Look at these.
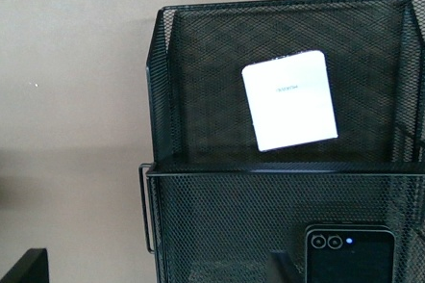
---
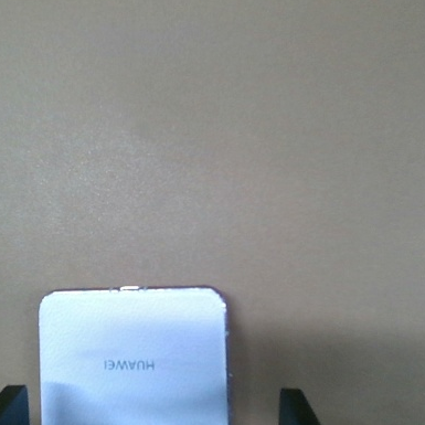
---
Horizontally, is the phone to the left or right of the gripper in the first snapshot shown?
Right
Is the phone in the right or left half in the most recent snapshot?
Left
